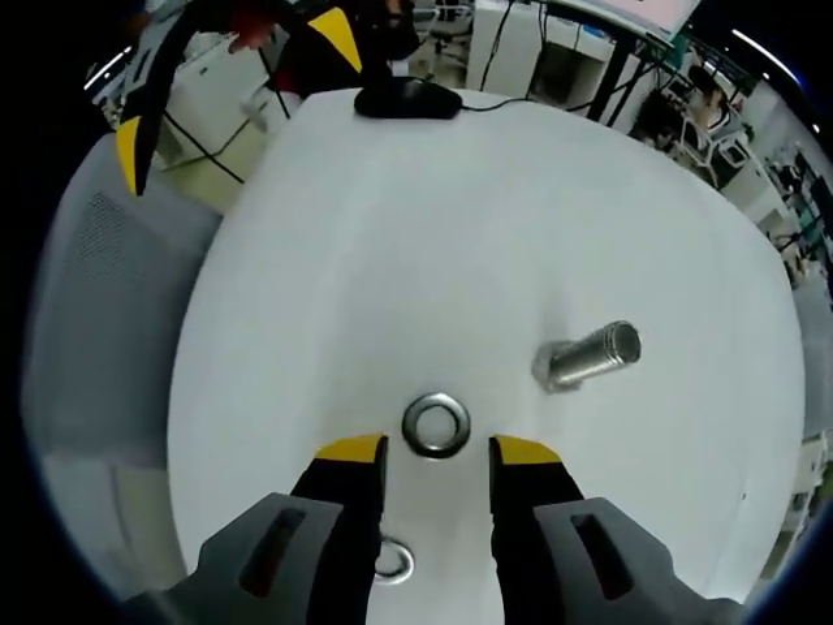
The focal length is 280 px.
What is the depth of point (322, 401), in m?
0.137
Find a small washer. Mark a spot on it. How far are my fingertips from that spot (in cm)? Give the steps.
Where the fingertips would meet: at (433, 445), depth ≈ 12.5 cm
Small washer: at (437, 400), depth ≈ 13.7 cm
Forward = object depth - fingertip depth = 13.7 - 12.5 = 1.2 cm
Right of the fingertips ≈ 0.2 cm
Down from the fingertips ≈ -2.0 cm
Distance = sqrt(forward^2 + right^2 + down^2) = sqrt(1.2^2 + 0.2^2 + (-2.0)^2) = 2.3 cm
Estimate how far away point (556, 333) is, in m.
0.150
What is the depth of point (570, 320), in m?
0.153
